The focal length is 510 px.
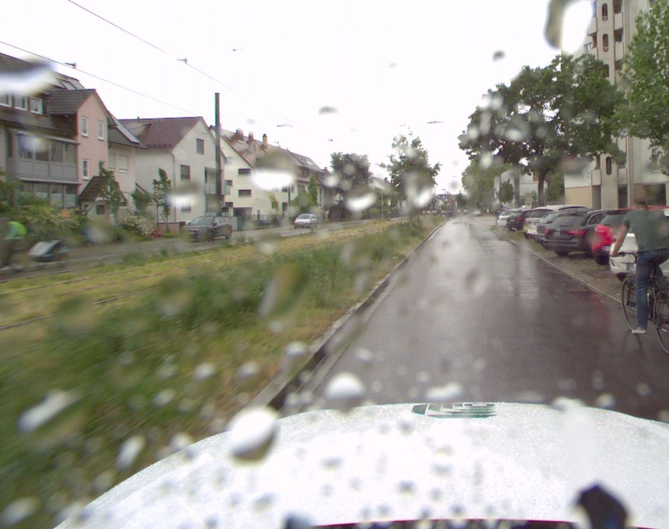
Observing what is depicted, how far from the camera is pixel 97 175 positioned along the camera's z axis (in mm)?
37622

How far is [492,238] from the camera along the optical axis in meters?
26.5

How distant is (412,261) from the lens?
49.0 ft

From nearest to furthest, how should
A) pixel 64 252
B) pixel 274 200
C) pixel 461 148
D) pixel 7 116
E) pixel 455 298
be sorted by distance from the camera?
pixel 455 298 → pixel 64 252 → pixel 461 148 → pixel 7 116 → pixel 274 200

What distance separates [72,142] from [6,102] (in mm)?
5110

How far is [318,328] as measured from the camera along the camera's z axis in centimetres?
638

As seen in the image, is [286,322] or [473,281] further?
[473,281]

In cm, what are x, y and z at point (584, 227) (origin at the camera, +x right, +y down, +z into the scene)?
(652, -89, 1216)

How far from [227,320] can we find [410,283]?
4.70 m

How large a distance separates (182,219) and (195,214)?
7.11ft

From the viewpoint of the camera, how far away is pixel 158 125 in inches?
2061

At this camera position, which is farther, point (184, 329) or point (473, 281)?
point (473, 281)

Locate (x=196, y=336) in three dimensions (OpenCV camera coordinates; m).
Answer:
(-1.36, 0.73, 5.93)

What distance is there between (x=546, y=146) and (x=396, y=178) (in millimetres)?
8860

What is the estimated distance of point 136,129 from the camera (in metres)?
50.9

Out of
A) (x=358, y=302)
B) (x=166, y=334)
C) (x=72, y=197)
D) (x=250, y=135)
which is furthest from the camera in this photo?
(x=250, y=135)

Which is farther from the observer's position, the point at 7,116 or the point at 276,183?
the point at 276,183

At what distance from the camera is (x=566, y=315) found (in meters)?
7.07

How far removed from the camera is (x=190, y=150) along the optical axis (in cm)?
5126

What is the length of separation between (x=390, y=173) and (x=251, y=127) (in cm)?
4550

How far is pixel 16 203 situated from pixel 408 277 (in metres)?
25.7

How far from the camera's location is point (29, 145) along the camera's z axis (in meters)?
32.5

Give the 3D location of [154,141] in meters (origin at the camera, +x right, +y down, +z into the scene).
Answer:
(-15.53, -11.15, 49.64)
